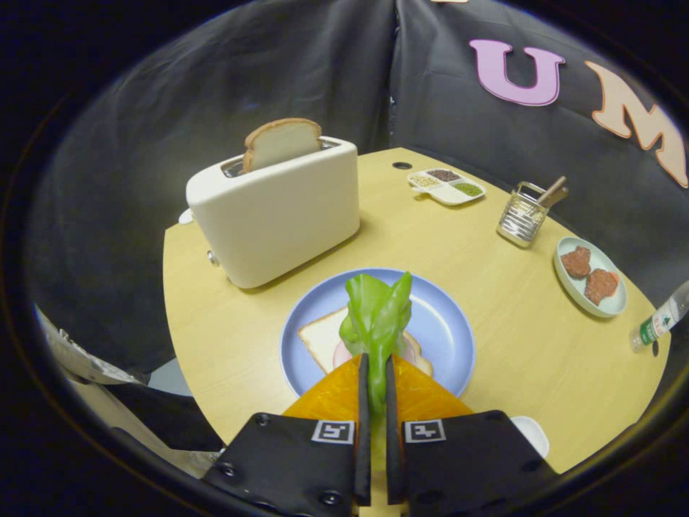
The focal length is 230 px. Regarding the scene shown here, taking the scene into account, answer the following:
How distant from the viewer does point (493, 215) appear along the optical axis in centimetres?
42.0

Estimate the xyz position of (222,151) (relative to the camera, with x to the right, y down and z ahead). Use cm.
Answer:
(-37.2, -35.7, 55.5)

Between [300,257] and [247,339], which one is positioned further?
[300,257]

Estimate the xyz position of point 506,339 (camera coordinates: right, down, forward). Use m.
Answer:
(0.203, 0.120, 0.231)

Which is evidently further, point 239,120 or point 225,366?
point 239,120

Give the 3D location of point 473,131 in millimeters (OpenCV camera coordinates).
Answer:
(380, -468, 555)

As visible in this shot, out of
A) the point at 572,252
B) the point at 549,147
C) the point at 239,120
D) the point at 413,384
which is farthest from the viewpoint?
the point at 239,120

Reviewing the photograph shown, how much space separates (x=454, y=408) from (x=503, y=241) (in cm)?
39.4

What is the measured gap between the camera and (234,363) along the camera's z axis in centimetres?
24.2

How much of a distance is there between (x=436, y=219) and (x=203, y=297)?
43.4 cm

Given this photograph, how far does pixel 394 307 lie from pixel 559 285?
35.4 centimetres

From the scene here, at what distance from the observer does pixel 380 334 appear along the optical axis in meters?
0.130

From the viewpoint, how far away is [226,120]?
19.57 inches

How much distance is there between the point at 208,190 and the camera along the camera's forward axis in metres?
0.202

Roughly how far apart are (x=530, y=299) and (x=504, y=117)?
23.81 inches

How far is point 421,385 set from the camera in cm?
9.6

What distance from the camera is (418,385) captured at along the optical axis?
0.096 metres

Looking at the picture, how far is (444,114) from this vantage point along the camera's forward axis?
1.932 ft

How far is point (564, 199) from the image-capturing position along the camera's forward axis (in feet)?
1.375

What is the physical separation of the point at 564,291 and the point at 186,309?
615 mm

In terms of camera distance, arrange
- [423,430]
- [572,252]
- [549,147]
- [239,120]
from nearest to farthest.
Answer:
[423,430] < [572,252] < [549,147] < [239,120]

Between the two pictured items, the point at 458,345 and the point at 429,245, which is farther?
the point at 429,245

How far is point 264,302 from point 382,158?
0.596 m
